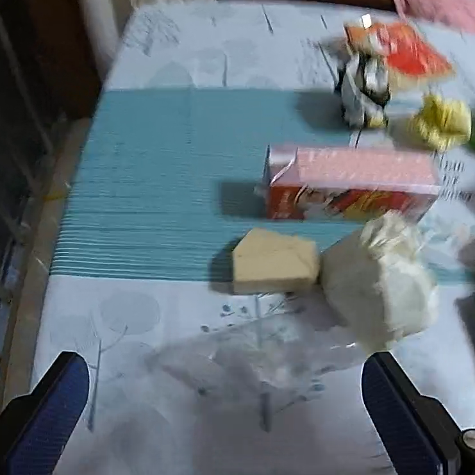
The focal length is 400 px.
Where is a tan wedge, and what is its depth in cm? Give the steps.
Pixel: (274, 261)
Opposite edges: (231, 261), (320, 259)
Span in the image = sqrt((320 - 231)**2 + (261 - 259)**2) = 89 px
Real span ~ 6.1 cm
Depth = focal length * real span / span in the image = 400 * 6.1 / 89 = 27.4 cm
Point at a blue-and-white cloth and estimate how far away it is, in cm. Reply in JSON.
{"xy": [158, 153], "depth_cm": 35.1}
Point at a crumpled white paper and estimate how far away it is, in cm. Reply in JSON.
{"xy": [380, 283], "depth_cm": 21.8}
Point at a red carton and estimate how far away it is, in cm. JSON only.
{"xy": [350, 183], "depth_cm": 26.8}
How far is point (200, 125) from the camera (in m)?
0.368
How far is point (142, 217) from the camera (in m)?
0.317
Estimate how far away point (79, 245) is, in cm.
30.4
